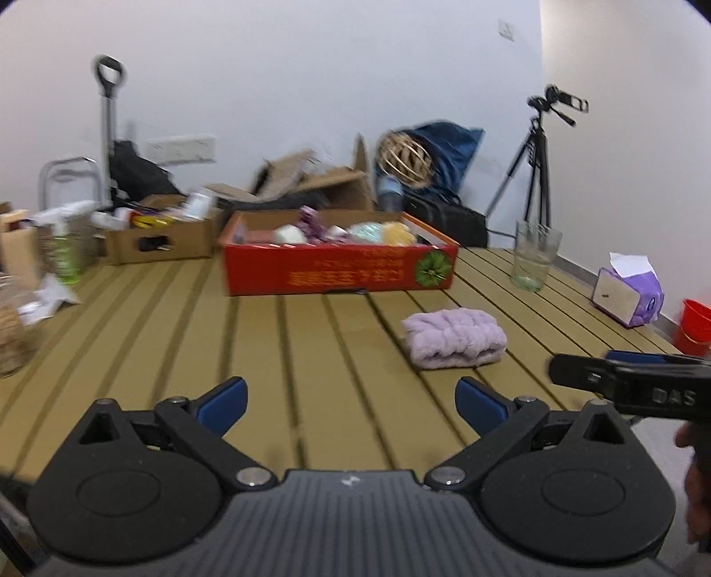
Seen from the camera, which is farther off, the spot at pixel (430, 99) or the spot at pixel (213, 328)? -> The spot at pixel (430, 99)
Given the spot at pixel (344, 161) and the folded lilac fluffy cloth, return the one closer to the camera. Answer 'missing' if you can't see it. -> The folded lilac fluffy cloth
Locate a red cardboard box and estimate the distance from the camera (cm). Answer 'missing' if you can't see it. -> (340, 271), 43.6cm
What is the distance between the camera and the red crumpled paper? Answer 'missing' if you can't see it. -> missing
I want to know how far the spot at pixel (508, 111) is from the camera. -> About 117.1cm
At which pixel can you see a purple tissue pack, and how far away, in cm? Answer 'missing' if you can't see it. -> (629, 291), 39.3cm
